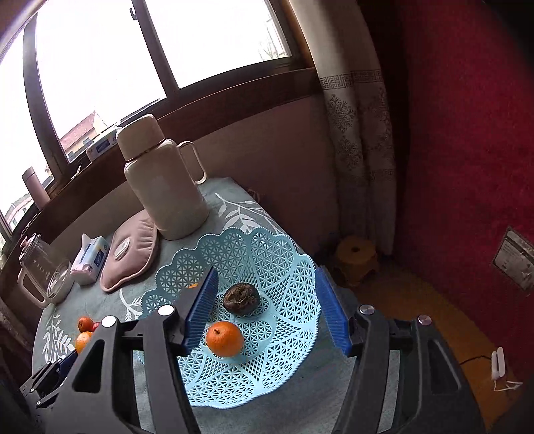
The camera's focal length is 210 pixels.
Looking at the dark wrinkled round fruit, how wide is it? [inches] roughly 1.6 inches
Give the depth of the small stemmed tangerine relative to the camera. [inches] roughly 6.3 inches
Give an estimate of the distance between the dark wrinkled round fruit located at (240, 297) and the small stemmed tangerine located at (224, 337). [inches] roughly 2.4 inches
